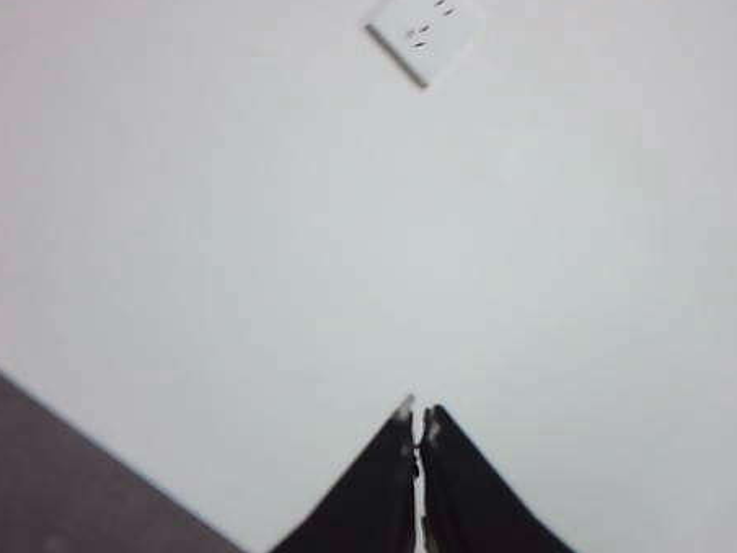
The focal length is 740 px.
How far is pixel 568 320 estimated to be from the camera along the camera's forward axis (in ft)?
2.73

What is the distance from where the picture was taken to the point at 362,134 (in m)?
0.77

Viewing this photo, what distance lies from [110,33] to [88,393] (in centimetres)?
33.9

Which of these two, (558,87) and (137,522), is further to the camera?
(558,87)

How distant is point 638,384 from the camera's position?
85.7cm

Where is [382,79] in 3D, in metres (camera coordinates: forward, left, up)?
(0.764, -0.014, 0.205)

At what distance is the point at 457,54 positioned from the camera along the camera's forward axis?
77.7 centimetres

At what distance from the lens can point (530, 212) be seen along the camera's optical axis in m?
0.81

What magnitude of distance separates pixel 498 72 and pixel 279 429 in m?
0.44

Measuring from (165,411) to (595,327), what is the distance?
0.47 meters

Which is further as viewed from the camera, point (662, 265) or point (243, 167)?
point (662, 265)

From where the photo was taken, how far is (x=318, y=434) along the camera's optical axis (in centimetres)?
79.0

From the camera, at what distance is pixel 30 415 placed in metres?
0.67

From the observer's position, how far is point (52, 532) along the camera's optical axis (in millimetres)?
545

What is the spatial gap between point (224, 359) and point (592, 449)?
43.2 cm

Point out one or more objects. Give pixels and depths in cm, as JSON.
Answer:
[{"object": "socket plate", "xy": [423, 25], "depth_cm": 76.8}]

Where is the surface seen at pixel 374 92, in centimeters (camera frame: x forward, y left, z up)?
(76.3, -0.6, 19.1)

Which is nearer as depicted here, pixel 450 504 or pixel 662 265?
pixel 450 504
